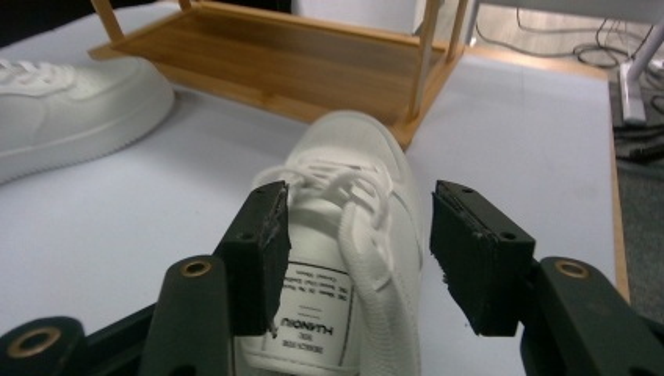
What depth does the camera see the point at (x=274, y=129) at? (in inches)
13.7 in from the camera.
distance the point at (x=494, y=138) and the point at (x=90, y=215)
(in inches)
It comes to 14.4 in.
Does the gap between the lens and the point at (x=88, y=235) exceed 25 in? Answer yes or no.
no
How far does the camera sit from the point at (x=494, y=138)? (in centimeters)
Around 32.6 cm.
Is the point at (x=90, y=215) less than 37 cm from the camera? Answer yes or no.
yes
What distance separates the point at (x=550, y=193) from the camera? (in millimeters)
Roughly 276 mm from the viewpoint.
